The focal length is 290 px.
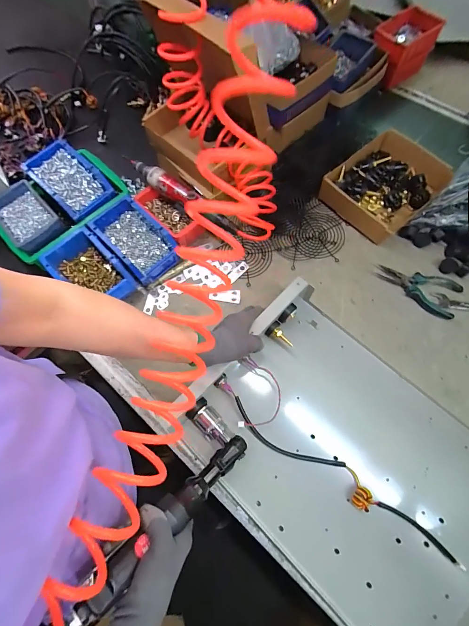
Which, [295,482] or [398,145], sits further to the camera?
[398,145]

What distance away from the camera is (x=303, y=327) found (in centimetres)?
54.0

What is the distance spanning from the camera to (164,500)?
0.372 m

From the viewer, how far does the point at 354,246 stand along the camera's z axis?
60.5 cm

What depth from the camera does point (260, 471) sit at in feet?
1.507

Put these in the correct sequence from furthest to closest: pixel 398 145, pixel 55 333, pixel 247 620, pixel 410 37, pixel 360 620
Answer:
1. pixel 247 620
2. pixel 410 37
3. pixel 398 145
4. pixel 360 620
5. pixel 55 333

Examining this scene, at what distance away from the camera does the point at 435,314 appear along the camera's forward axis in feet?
1.799

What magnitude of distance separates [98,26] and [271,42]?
0.491 metres

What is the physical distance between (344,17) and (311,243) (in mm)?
712

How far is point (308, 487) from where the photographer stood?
448 millimetres

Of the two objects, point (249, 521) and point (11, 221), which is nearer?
point (249, 521)

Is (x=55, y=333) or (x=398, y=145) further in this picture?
(x=398, y=145)

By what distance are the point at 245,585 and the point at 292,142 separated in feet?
4.178

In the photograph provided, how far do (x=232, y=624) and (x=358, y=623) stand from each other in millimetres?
698

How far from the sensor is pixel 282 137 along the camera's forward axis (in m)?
0.659

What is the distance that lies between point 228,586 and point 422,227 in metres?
1.152

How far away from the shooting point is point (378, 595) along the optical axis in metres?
0.396

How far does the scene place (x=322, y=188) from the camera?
619 mm

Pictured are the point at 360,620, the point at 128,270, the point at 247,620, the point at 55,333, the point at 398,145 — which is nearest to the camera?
the point at 55,333

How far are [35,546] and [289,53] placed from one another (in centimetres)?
87.9

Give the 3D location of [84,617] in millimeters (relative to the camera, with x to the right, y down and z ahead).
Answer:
(-146, 296, 285)

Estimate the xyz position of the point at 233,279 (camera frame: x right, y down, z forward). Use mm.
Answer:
(-2, -69, 601)

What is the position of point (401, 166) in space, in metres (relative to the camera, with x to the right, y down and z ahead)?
(0.364, -0.318, 0.642)
